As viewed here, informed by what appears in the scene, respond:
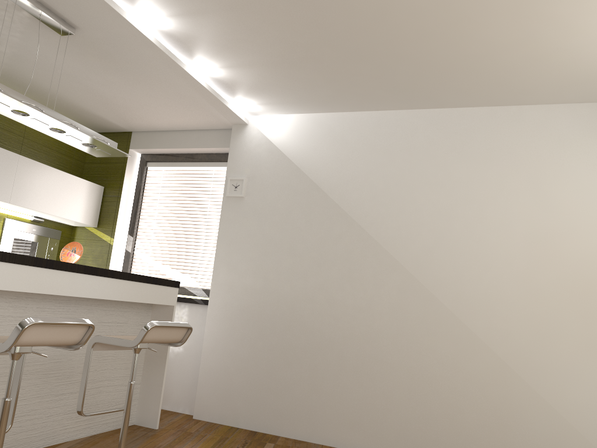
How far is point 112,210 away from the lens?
533cm

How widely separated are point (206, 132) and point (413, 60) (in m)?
2.34

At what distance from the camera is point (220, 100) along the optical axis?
14.3 feet

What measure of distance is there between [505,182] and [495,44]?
1141mm

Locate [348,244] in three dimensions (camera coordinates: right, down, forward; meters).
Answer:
(0.41, 0.17, 4.28)

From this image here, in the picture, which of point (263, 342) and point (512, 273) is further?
point (263, 342)

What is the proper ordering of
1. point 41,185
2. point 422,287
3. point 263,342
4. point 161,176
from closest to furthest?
1. point 422,287
2. point 263,342
3. point 41,185
4. point 161,176

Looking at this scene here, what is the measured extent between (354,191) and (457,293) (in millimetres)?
1170

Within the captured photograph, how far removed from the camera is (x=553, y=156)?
3862 millimetres

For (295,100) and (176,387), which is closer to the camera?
(295,100)

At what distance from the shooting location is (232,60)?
3.80m

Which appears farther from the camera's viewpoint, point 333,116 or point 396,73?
point 333,116

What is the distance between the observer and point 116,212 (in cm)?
531

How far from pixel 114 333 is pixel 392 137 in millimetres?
2669

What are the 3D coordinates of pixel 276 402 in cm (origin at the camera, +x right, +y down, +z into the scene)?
(-18, 146, 422)

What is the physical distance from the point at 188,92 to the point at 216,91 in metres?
0.25

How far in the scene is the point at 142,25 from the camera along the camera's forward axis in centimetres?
345

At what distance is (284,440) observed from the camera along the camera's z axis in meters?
4.03

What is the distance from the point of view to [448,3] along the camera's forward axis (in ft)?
9.38

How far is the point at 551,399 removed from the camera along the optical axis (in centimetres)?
356

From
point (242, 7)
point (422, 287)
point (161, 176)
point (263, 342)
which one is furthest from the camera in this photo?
point (161, 176)

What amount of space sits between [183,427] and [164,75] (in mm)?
2764

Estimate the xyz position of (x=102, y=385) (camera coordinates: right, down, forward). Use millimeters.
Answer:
(-1394, 1150, 3674)
